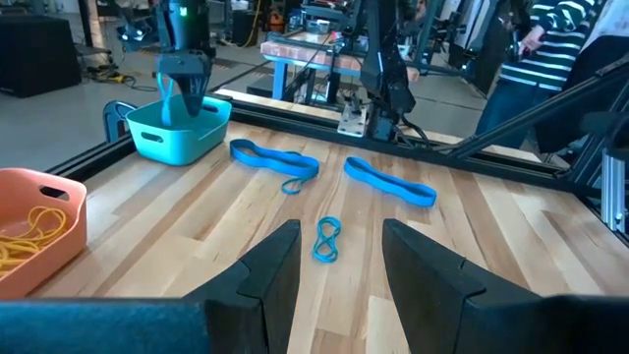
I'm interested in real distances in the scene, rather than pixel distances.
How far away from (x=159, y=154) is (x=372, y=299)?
0.338 m

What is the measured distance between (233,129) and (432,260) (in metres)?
0.565

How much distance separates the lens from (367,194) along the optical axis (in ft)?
1.529

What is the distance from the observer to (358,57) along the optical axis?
60.02 inches

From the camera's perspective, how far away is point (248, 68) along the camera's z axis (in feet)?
13.627

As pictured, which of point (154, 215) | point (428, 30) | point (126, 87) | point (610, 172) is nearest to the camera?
point (154, 215)

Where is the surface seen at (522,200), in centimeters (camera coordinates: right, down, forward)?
(33.8, 3.4, 51.8)

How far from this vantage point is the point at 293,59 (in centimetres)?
156.9

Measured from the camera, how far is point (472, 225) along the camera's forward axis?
1.423ft

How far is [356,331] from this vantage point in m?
0.269

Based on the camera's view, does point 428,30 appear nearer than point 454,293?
No

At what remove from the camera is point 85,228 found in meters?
0.294

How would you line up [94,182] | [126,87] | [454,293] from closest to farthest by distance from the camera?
[454,293] → [94,182] → [126,87]

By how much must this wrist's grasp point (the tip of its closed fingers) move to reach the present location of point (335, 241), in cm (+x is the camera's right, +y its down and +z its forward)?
(1.2, 5.2, 25.7)

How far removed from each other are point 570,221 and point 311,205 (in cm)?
40.1

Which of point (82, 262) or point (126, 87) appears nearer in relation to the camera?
point (82, 262)

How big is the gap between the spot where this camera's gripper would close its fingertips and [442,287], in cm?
4.6

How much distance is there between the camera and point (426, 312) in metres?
0.075

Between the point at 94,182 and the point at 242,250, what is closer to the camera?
the point at 242,250

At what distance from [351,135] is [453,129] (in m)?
2.863

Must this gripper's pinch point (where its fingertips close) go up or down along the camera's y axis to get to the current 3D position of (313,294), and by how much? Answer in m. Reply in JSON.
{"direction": "down", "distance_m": 0.088}

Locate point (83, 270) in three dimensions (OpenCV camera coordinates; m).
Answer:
(-0.208, 0.081, 0.280)

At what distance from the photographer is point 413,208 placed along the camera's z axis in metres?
0.449

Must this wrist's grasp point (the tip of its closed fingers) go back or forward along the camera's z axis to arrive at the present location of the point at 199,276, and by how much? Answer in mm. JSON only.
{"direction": "forward", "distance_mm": 185}

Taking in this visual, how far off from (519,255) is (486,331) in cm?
41.3

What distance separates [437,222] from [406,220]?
0.045 metres

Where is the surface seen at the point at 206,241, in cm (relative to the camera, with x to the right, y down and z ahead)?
(-11.6, 6.5, 33.5)
